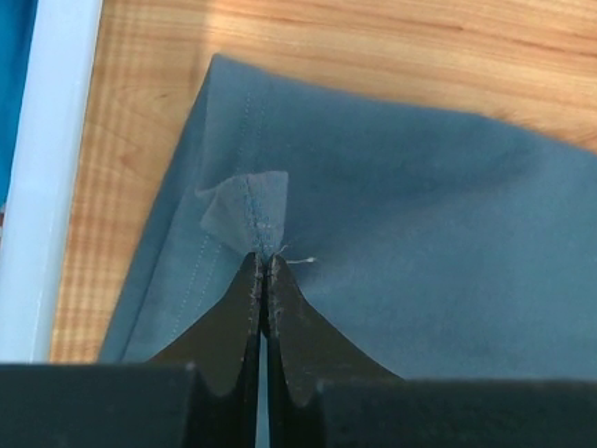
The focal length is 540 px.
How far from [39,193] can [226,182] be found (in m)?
0.102

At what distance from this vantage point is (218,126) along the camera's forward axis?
0.216m

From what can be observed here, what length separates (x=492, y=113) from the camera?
23.0 cm

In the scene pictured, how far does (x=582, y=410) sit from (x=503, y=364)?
0.716 feet

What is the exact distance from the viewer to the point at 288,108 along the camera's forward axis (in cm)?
21.9

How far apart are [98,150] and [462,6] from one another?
0.538 ft

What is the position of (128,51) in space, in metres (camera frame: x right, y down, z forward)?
(-0.070, -0.071, 0.214)

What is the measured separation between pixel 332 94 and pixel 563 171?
103 mm

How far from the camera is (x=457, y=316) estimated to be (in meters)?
0.232

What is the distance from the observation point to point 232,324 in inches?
3.85

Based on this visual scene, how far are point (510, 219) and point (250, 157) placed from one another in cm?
11.2

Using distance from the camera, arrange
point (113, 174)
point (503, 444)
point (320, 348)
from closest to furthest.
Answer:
point (503, 444)
point (320, 348)
point (113, 174)

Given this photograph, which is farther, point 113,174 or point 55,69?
point 113,174

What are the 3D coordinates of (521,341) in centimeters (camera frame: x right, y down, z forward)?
(9.4, 5.0, 23.5)

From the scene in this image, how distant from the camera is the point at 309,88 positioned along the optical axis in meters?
0.220

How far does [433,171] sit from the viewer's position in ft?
0.741

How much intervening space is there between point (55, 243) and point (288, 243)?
12.1cm

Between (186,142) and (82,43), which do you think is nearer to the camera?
(82,43)

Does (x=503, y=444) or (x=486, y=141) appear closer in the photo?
(x=503, y=444)

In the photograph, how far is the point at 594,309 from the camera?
9.32 inches

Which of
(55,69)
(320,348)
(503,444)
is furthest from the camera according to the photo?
(55,69)

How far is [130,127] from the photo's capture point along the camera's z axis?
216 mm

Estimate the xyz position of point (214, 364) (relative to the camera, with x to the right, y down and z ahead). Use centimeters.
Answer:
(-1.2, 2.1, 7.9)
